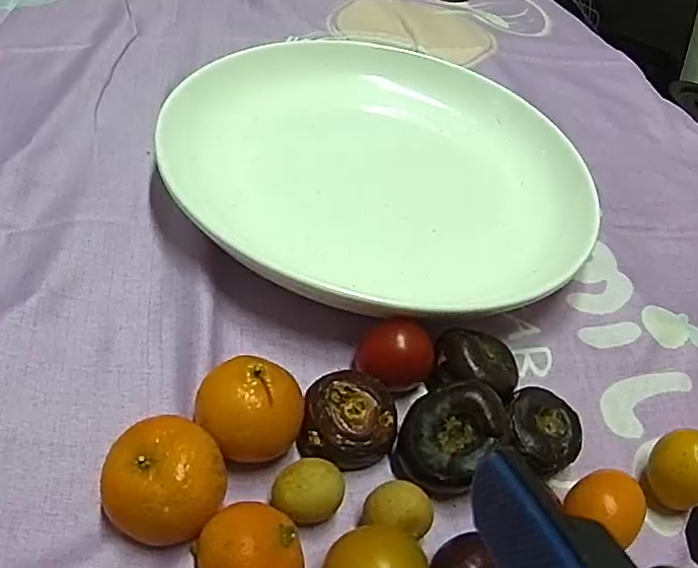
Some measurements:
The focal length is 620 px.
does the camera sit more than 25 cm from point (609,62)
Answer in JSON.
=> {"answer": true}
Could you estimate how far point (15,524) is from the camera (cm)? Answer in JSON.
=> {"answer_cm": 18.7}
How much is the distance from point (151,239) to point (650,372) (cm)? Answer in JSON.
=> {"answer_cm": 27.0}
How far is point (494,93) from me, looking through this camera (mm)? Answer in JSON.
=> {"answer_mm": 417}
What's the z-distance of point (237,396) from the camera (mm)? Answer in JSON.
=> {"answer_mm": 214}
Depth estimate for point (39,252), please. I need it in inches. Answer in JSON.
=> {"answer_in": 11.1}
